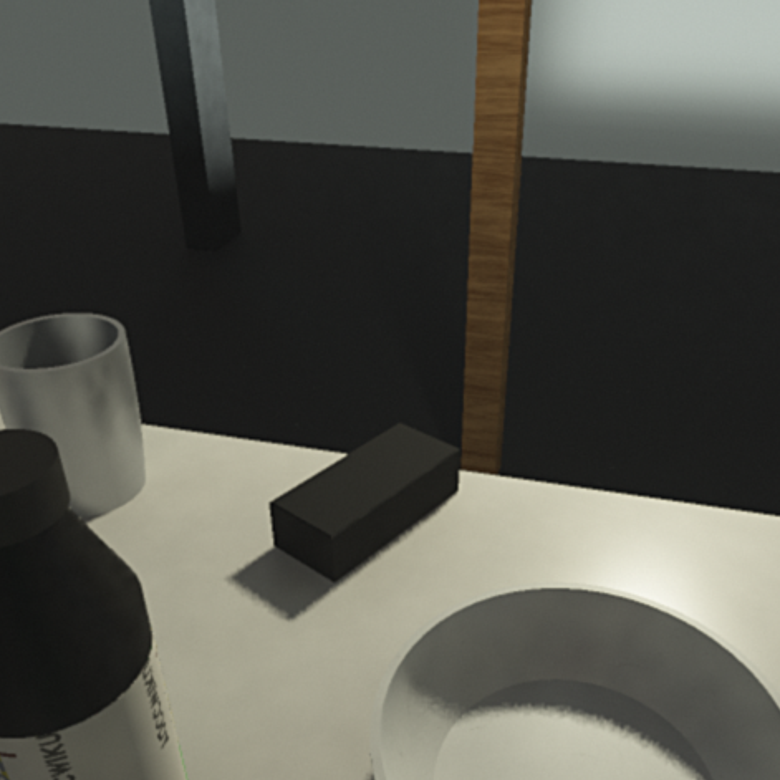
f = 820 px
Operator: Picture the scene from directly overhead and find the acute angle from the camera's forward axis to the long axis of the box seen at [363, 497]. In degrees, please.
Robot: 42°
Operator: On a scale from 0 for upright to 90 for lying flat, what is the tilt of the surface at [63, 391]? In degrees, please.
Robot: 1°
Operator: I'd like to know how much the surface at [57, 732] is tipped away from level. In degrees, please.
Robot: 89°
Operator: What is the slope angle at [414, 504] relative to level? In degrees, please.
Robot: 90°
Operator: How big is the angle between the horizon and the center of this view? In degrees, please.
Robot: 29°
